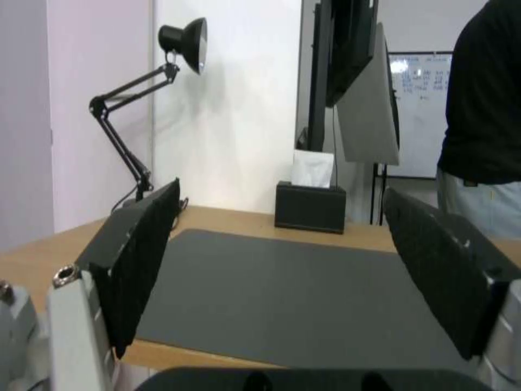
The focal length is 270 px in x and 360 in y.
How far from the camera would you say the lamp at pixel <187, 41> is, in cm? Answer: about 73.9 centimetres
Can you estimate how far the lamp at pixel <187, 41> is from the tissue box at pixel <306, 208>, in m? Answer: about 0.486 metres
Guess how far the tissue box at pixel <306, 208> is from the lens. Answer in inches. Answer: about 29.4 inches
